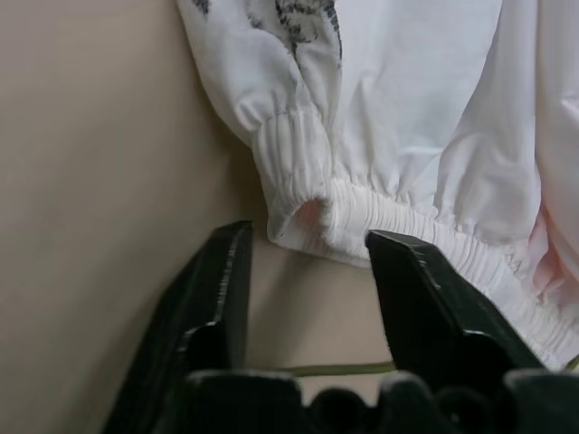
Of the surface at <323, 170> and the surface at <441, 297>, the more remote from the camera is the surface at <323, 170>.
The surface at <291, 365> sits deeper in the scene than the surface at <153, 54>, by 38 mm.
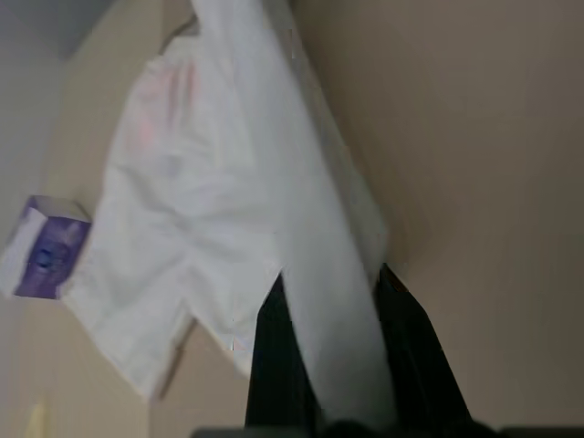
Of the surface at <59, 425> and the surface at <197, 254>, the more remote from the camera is the surface at <59, 425>.
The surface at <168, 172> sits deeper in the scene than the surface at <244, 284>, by 103 mm.
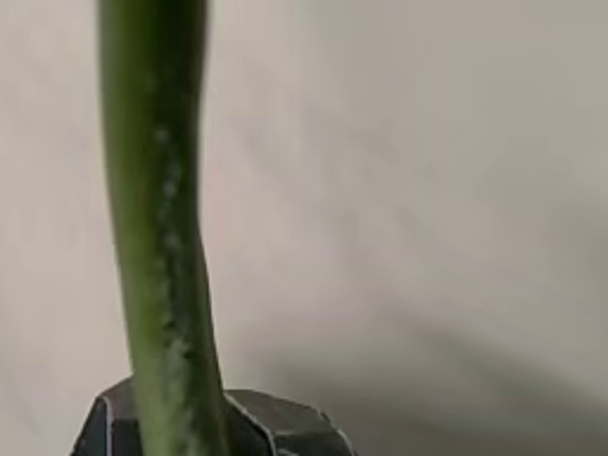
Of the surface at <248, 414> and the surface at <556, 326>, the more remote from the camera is the surface at <556, 326>.
